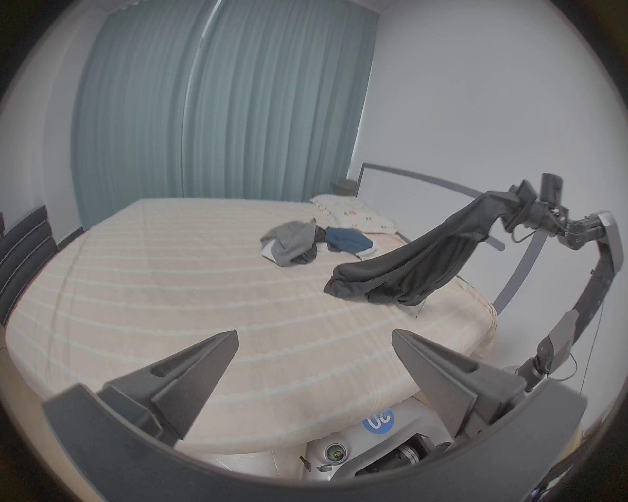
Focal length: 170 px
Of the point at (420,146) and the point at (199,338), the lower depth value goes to the point at (199,338).
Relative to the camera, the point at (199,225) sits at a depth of 76.1 cm.
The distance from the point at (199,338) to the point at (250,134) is 162.3 cm.
